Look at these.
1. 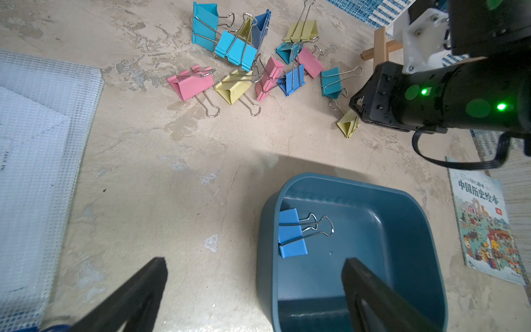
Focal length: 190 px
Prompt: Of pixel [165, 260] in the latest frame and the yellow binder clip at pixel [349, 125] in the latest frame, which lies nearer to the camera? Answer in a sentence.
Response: In the comparison between pixel [165, 260] in the latest frame and the yellow binder clip at pixel [349, 125] in the latest frame, the closer to the camera is pixel [165, 260] in the latest frame.

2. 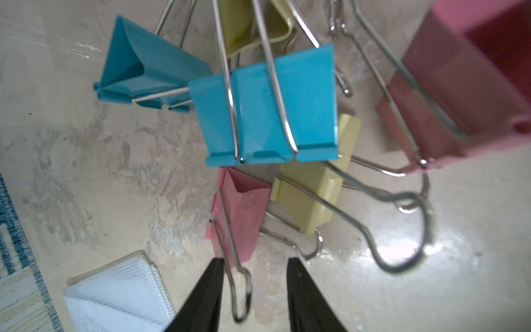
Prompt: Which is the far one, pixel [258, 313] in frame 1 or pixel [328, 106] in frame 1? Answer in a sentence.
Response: Out of pixel [258, 313] in frame 1 and pixel [328, 106] in frame 1, the one further from the camera is pixel [328, 106] in frame 1.

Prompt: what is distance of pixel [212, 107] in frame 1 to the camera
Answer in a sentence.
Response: From the lens, pixel [212, 107] in frame 1 is about 10.0 inches away.

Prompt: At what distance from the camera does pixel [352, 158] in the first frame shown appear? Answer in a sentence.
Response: Seen from the camera, pixel [352, 158] in the first frame shown lies at a depth of 12.9 inches.

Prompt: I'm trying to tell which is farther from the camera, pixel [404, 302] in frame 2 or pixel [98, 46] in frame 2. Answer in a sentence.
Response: Out of pixel [404, 302] in frame 2 and pixel [98, 46] in frame 2, the one further from the camera is pixel [98, 46] in frame 2.

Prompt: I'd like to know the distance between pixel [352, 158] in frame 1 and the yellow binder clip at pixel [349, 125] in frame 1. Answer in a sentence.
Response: As the crow flies, pixel [352, 158] in frame 1 to the yellow binder clip at pixel [349, 125] in frame 1 is 2.3 inches.

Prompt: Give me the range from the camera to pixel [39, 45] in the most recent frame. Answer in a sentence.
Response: In camera coordinates, pixel [39, 45] in the most recent frame has a depth of 6.1 inches.

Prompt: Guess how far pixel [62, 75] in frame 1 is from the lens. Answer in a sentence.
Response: The camera is separated from pixel [62, 75] in frame 1 by 7.7 inches.

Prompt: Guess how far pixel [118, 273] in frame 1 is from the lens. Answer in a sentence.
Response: Along the camera's viewing axis, pixel [118, 273] in frame 1 is 6.7 inches out.

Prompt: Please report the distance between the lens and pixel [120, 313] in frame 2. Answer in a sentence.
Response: Seen from the camera, pixel [120, 313] in frame 2 lies at a depth of 7.1 inches.

